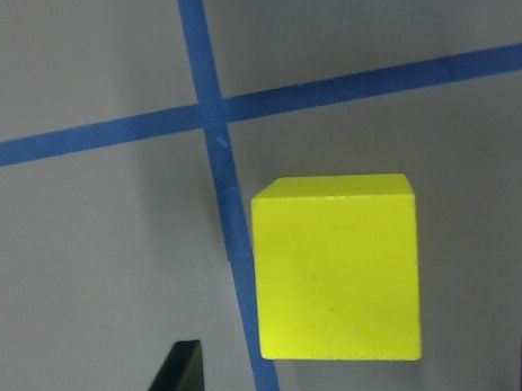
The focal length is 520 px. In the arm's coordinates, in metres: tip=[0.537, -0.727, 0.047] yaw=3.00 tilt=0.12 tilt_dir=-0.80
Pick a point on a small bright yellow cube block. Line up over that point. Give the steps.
Small bright yellow cube block: pixel (334, 238)
Where the gripper would land: (359, 349)
Error right in the picture: about -0.007 m
Error up in the picture: about 0.034 m
Picture right, in the arm's axes = (cos(yaw), sin(yaw)) = (cos(3.00), sin(3.00)) = (-0.990, 0.141)
Picture up, in the arm's axes = (-sin(yaw), cos(yaw)) = (-0.141, -0.990)
Move = error right * picture right + error up * picture up = -0.007 * (-0.990, 0.141) + 0.034 * (-0.141, -0.990) = (0.002, -0.035) m
Target = tip + move = (0.537, -0.727) + (0.002, -0.035) = (0.539, -0.762) m
Distance to move = sqrt(0.002^2 + (-0.035)^2) = 0.035 m
Already lined up (within 0.02 m)? 0.035 >= 0.02, so no
